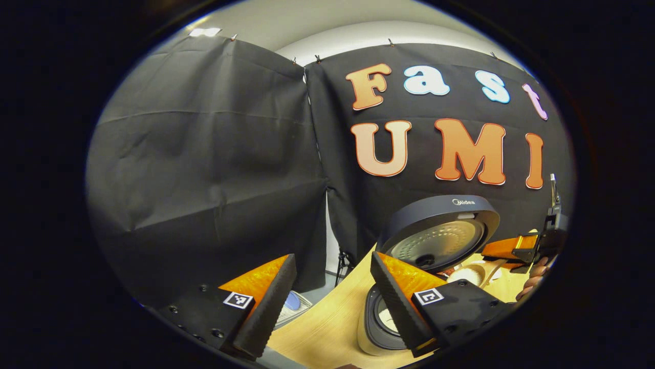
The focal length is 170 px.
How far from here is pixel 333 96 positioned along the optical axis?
95.0 cm

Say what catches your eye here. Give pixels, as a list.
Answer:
- pale round bowl [466,274]
- rice cooker [381,328]

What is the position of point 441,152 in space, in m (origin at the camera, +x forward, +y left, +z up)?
(0.591, -0.516, 0.179)

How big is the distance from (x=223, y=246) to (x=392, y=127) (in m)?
0.972

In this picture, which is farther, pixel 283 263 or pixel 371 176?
pixel 371 176

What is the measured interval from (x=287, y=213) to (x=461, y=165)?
87.6 cm

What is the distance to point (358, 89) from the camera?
801 millimetres

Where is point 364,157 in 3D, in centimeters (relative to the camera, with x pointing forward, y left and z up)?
(90.6, -21.0, 19.7)

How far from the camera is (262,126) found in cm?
66.3

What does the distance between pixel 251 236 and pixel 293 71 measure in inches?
47.68

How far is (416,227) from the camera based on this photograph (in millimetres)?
194

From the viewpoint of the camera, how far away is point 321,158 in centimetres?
106.6

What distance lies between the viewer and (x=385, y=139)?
786 millimetres

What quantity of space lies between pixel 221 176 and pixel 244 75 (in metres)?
0.571

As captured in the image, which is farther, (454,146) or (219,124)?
(454,146)

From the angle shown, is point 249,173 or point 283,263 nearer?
point 283,263

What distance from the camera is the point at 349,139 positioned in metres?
0.965

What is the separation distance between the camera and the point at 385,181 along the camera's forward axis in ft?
2.774
